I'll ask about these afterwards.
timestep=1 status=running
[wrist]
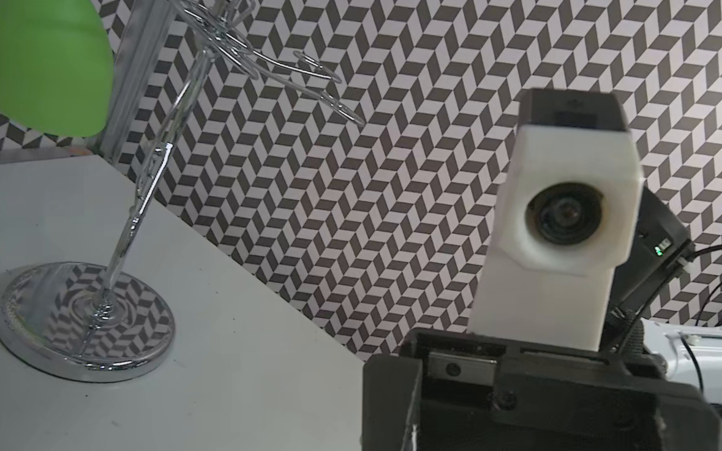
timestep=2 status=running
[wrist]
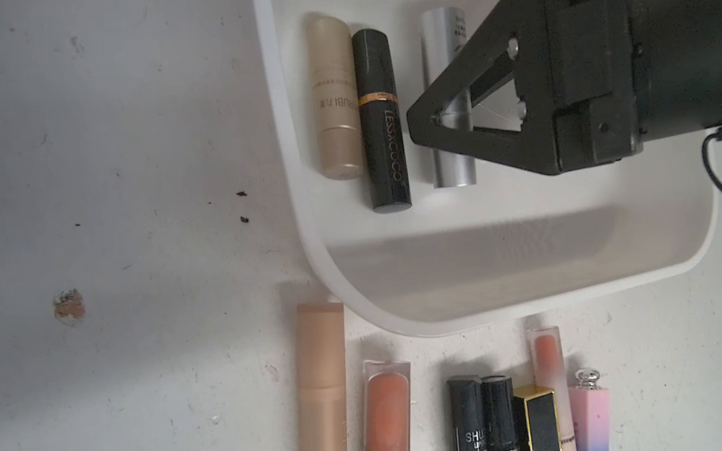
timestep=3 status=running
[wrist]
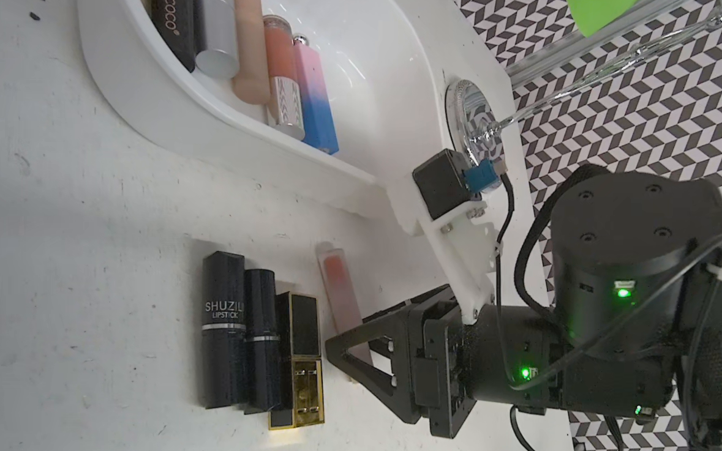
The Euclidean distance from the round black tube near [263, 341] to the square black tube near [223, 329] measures 23 mm.
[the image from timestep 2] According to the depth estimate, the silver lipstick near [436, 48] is 233 mm from the camera.
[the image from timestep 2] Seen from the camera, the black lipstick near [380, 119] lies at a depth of 220 mm.
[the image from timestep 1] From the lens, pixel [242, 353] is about 571 mm away.
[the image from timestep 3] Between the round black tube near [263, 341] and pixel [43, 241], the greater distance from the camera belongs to the round black tube near [263, 341].
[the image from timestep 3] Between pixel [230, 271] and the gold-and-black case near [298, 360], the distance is 63 mm.
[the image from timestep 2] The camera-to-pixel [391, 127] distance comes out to 221 mm.
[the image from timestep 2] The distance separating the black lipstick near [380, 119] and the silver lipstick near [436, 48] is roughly 51 mm.
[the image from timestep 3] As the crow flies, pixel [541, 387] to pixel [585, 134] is 746 mm.
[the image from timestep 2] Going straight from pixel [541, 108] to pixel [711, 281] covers 283 mm.
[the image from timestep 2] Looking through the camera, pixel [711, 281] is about 305 mm away.
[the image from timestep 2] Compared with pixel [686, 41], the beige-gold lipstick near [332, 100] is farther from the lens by 91 mm.
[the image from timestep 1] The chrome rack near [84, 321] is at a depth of 463 mm.
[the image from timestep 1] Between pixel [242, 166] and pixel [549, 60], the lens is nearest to pixel [549, 60].
